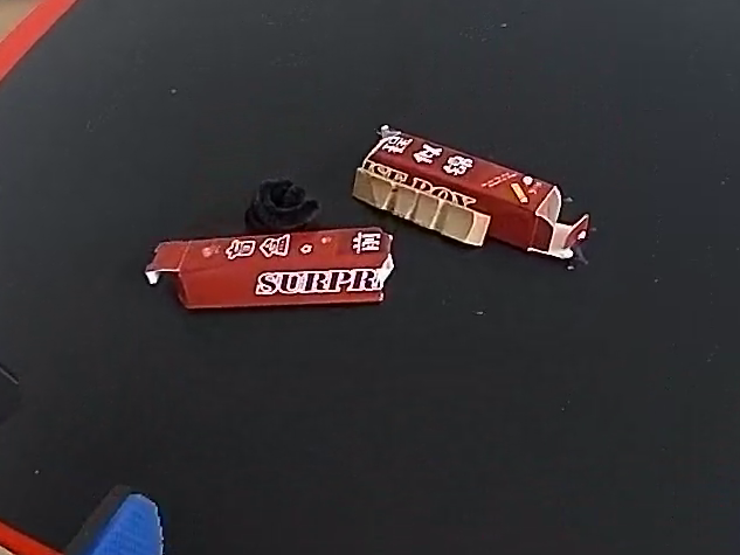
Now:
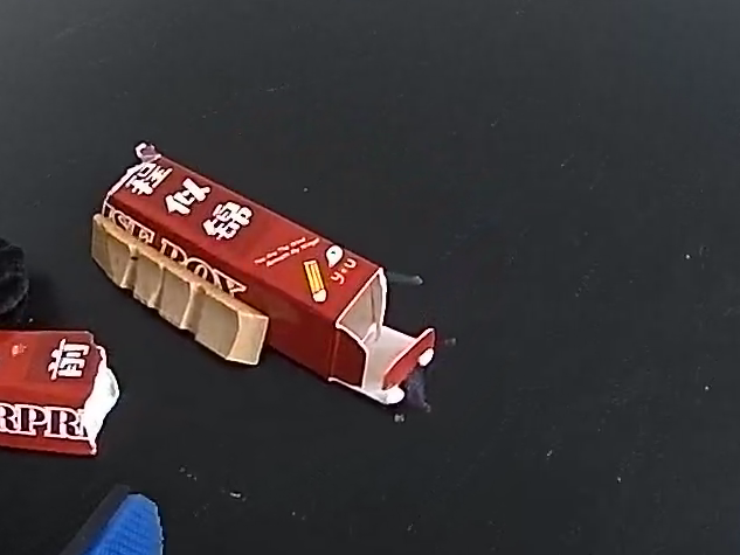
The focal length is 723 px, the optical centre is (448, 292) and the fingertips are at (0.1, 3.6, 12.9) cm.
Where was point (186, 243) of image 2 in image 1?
[432, 178]
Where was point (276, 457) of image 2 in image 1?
[500, 291]
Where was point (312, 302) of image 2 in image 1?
[520, 203]
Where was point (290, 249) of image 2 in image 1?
[501, 178]
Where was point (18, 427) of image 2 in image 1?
[327, 287]
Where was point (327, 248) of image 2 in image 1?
[523, 177]
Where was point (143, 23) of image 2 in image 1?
[344, 55]
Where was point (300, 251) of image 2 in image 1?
[507, 179]
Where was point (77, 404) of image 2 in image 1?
[376, 267]
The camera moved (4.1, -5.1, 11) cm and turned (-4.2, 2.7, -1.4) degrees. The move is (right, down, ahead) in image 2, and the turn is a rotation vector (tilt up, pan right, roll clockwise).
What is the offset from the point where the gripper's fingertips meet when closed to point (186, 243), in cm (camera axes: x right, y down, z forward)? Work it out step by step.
Match in image 1: (432, 178)
Lens distortion: small
Corrected for the turn = (432, 178) rotated by (4.2, -2.7, 1.4) degrees = (401, 122)
Shift in x = 401 − 186 = 215 px
Pixels from centre = 401 − 448 = -47 px
Depth = (focal length × move right − pixels from centre × move ahead) / shift = (723 × 4.1 − (-47) × 11) / 215 = (2964.3 − (-517)) / 215 = 3481.3 / 215 = 16.2 cm
Right of the camera ≈ -6.2 cm
Down from the camera ≈ -1.2 cm
From the fingertips = (right, down, depth) − fingertips = (-6.2, -1.2, 16.2) − (0.1, 3.6, 12.9) = (-6.3, -4.8, 3.3) cm
Would the fingertips close on that exact spot? no
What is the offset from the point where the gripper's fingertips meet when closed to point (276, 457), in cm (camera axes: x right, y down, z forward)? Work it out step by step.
Match in image 1: (500, 291)
Lens distortion: small
Corrected for the turn = (500, 291) rotated by (4.2, -2.7, 1.4) degrees = (467, 239)
Shift in y = 239 − 457 = -218 px
Pixels from centre = 239 − 292 = -53 px
Depth = (focal length × move down − pixels from centre × move ahead) / shift = (723 × (-5.1) − (-53) × 11) / (-218) = (-3687.3 − (-583)) / (-218) = -3104.3 / (-218) = 14.2 cm
Right of the camera ≈ -3.5 cm
Down from the camera ≈ 3.4 cm
From the fingertips = (right, down, depth) − fingertips = (-3.5, 3.4, 14.2) − (0.1, 3.6, 12.9) = (-3.6, -0.2, 1.3) cm
Would the fingertips close on that exact spot? maybe
